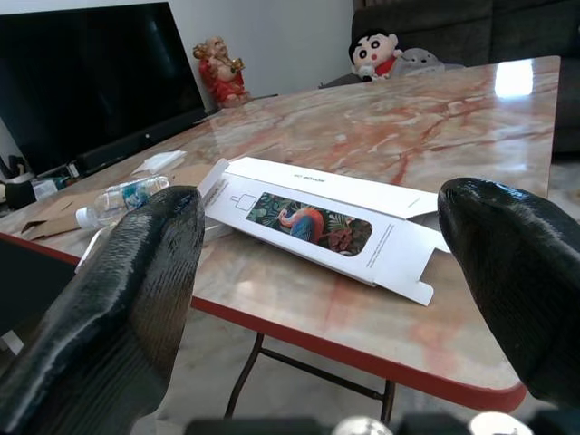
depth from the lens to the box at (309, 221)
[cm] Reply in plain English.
From where the picture was taken, the box at (309, 221) is about 32.8 cm away.
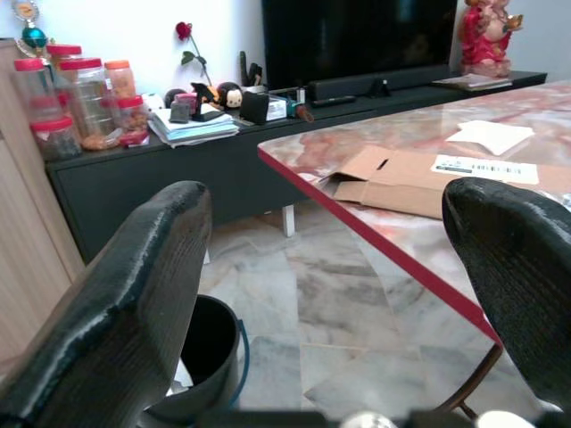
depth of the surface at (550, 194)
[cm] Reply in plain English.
From where the picture was taken, the surface at (550, 194) is about 33.0 cm away.
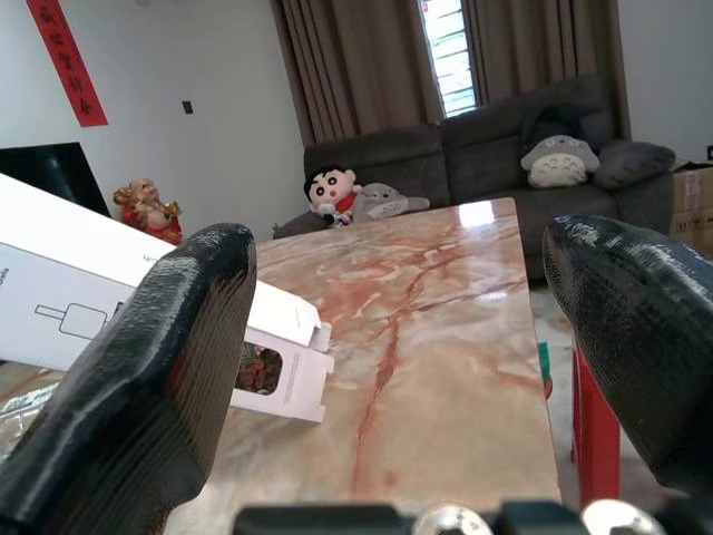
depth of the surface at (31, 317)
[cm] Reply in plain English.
From where the picture was taken, the surface at (31, 317) is about 25.2 cm away.
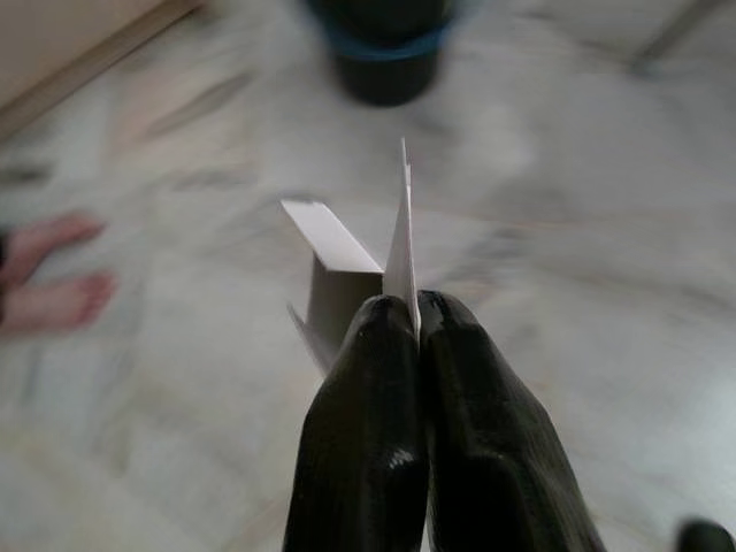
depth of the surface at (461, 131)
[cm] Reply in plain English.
From where the picture was taken, the surface at (461, 131) is about 85.9 cm away.
